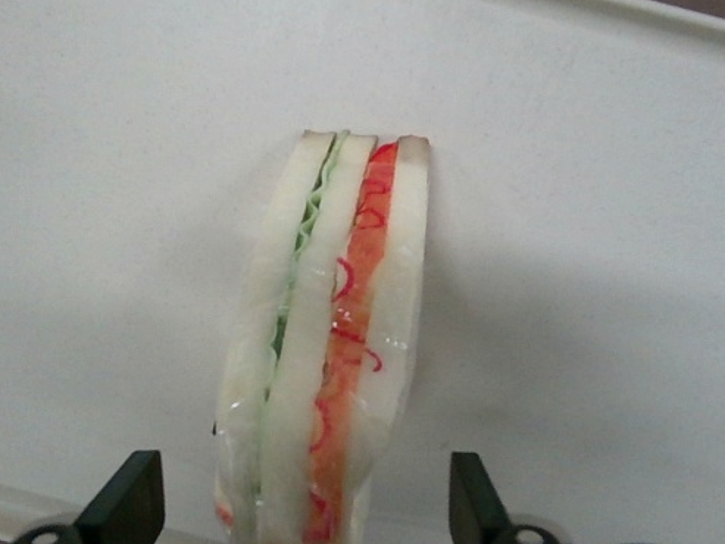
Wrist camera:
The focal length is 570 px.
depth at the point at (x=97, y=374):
0.234 meters.
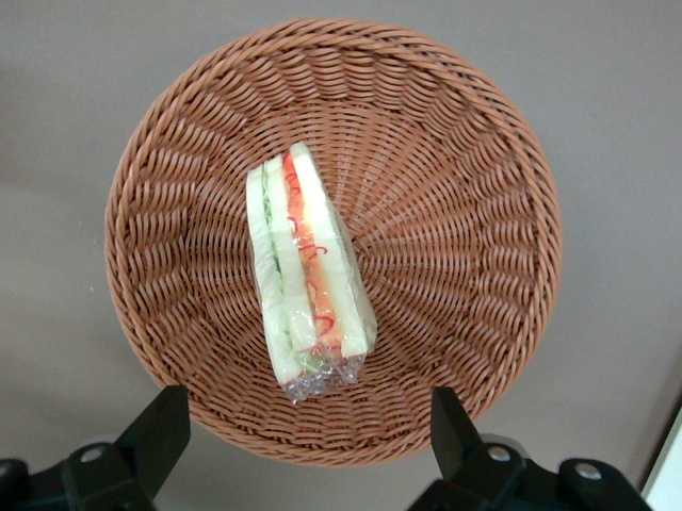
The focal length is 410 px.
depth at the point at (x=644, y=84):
0.294 meters.
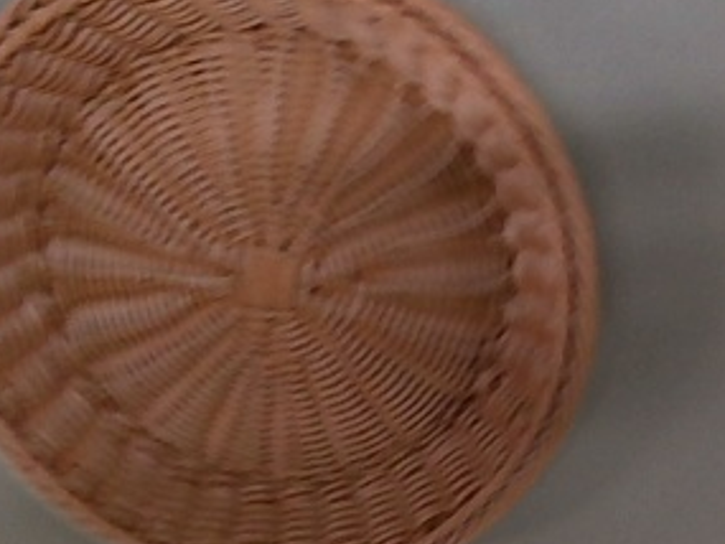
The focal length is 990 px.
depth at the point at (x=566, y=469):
0.492 meters.
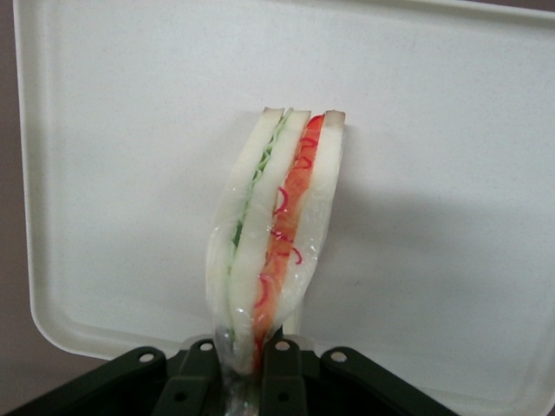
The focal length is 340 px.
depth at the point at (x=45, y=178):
0.230 meters.
